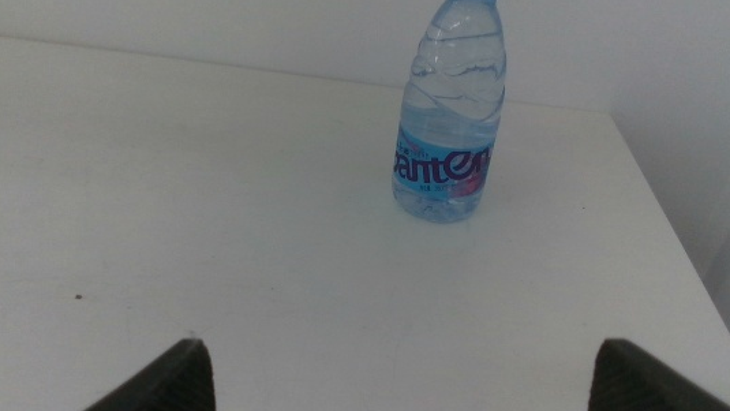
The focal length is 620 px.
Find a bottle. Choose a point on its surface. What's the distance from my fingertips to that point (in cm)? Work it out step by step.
Where the fingertips would meet: pixel (398, 390), depth ~ 11.9 cm
Bottle: pixel (453, 93), depth ~ 38.4 cm
Forward = object depth - fingertip depth = 38.4 - 11.9 = 26.5 cm
Right of the fingertips ~ 5.0 cm
Down from the fingertips ~ -11.3 cm
Distance = sqrt(forward**2 + right**2 + down**2) = sqrt(26.5**2 + 5.0**2 + (-11.3)**2) = 29.2 cm
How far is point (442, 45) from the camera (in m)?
0.380
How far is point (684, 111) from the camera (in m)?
0.632
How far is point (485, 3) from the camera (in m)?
0.370
